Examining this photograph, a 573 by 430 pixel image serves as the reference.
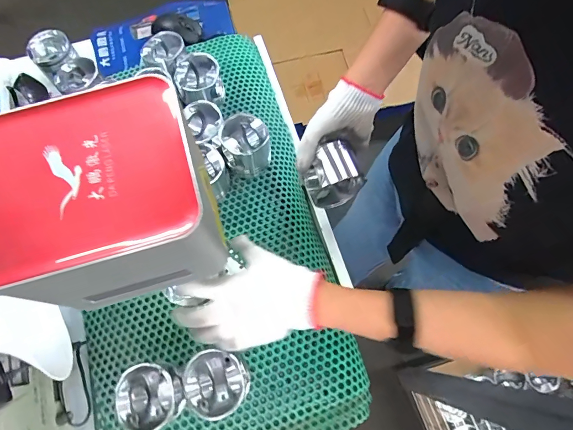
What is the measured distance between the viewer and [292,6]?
171.7 centimetres

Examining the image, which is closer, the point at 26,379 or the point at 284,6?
the point at 26,379

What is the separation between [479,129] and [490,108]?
0.016 meters

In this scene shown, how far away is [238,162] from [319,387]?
1.154 feet

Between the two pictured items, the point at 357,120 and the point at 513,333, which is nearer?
the point at 513,333

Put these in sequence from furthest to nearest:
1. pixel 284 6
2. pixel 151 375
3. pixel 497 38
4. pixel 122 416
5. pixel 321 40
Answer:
pixel 321 40 > pixel 284 6 > pixel 151 375 > pixel 122 416 > pixel 497 38

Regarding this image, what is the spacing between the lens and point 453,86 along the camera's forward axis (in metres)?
0.288

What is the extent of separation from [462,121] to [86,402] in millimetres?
593

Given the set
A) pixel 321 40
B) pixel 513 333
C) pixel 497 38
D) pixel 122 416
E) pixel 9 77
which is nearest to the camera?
pixel 497 38

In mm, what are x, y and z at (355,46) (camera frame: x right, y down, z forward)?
(351, -879, 1931)

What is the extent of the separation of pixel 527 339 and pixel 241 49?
0.671 m

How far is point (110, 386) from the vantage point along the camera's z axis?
1.651ft

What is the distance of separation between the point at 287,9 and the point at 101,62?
1228 millimetres

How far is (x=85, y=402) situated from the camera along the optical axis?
1.681 ft

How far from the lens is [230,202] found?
59.8 centimetres

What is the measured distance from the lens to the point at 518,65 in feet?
0.819

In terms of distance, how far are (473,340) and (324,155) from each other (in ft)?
0.901

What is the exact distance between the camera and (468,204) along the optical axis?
0.311 m

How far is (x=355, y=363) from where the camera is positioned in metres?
0.530

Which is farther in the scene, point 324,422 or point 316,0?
point 316,0

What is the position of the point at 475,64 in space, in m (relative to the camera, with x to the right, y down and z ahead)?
(0.133, -0.107, 0.270)

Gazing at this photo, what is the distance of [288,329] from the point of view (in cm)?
40.6

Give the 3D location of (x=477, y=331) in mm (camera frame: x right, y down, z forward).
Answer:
(165, 102, 331)
